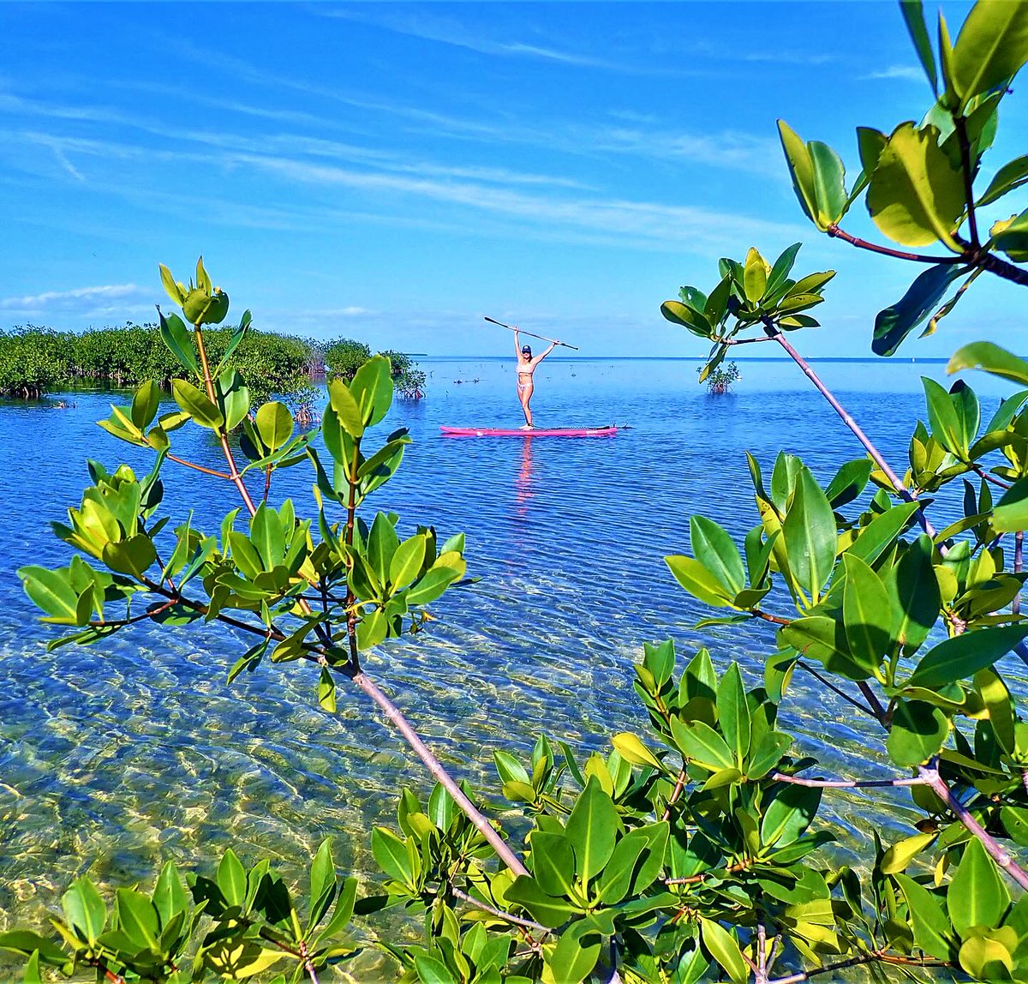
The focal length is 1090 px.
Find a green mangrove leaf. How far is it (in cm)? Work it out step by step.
Position in the image: (810, 535)
Endpoints: (806, 467), (814, 601)
Size in the image = √((814 − 806)² + (601 − 467)²) = 134 px
True size ≈ 10.0 cm
Distance from the camera = focal length × true size ÷ size in the image = 1090 × 10.0 ÷ 134 = 81.3 cm
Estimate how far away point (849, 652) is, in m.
0.802
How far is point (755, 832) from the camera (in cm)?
84.2
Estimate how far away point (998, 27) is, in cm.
78.3
